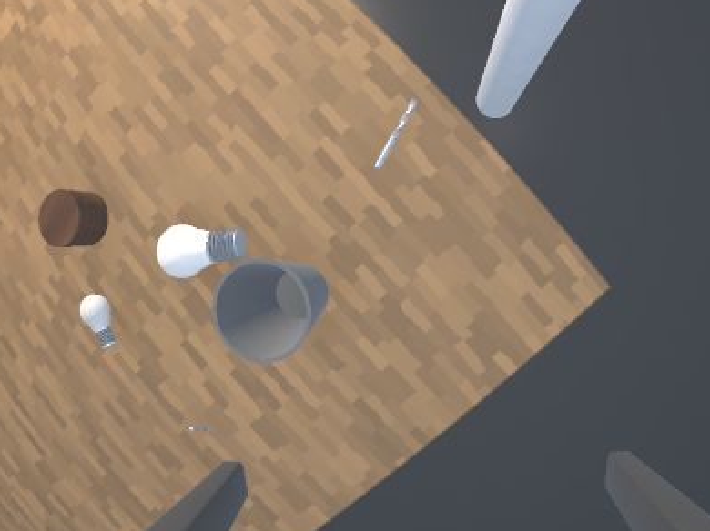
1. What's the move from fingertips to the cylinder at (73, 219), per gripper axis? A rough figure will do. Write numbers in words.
thirty centimetres to the left, eight centimetres up, twenty-seven centimetres forward
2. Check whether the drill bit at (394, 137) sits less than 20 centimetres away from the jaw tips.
no
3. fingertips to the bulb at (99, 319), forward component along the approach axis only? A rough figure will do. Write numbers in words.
twenty-eight centimetres
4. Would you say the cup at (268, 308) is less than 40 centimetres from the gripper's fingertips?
yes
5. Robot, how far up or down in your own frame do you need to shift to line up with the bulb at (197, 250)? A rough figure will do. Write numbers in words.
five centimetres up
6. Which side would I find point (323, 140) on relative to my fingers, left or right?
left
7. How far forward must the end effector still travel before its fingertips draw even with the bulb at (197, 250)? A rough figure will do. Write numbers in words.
twenty-seven centimetres
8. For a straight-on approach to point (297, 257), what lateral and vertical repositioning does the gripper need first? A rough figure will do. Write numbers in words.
ten centimetres to the left, four centimetres up
